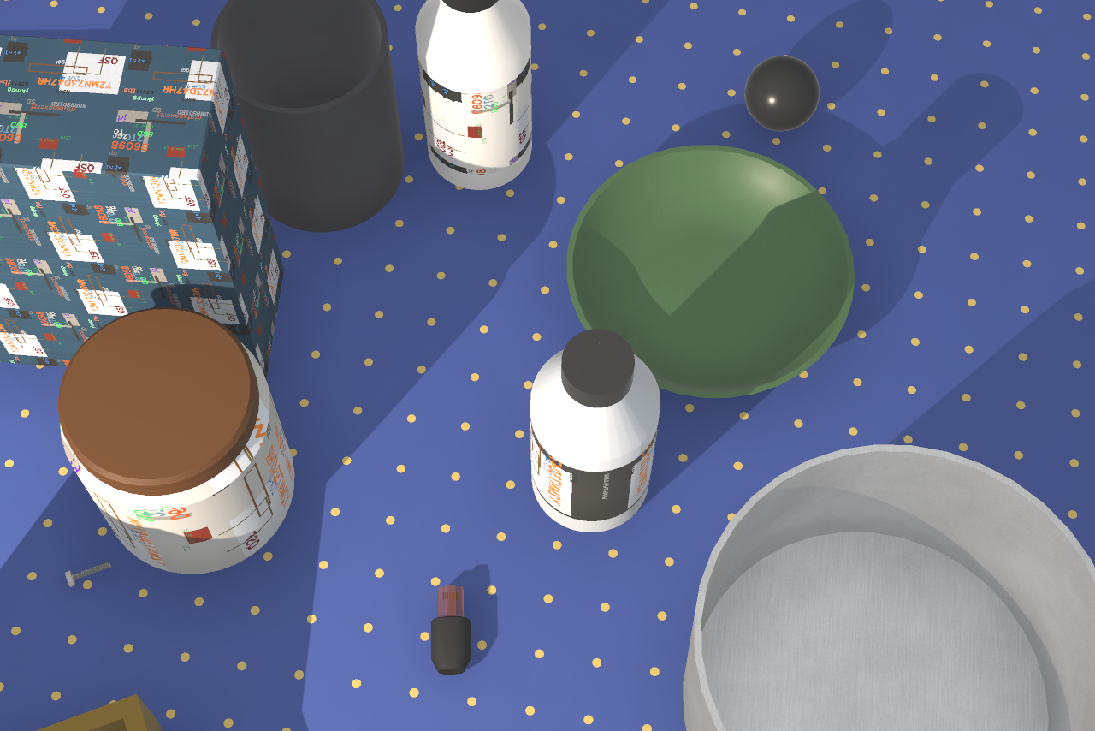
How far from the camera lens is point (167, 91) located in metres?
0.70

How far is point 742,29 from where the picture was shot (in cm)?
94.0

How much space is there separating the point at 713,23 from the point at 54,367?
38.8 centimetres

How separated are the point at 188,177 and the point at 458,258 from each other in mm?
220

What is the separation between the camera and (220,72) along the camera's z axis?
27.78 inches

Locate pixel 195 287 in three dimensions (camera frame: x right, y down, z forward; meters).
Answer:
(-0.154, -0.034, 0.764)

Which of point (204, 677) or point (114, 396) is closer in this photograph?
point (114, 396)

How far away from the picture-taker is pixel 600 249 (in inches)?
34.11

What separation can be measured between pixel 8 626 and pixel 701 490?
1.066 feet

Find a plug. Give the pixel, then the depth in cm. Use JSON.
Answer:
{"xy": [450, 632], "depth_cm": 78.1}

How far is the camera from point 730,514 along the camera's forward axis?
82.1cm

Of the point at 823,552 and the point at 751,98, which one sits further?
the point at 751,98

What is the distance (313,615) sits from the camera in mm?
799

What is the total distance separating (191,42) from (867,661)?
476mm

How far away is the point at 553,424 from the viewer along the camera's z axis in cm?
73.6

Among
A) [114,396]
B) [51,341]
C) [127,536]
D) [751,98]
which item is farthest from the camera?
[751,98]

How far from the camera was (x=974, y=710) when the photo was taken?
0.78 metres

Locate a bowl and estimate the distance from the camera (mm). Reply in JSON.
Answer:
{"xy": [713, 269], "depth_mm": 872}

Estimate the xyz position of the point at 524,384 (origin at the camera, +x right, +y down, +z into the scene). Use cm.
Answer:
(-1.1, 0.9, 84.9)
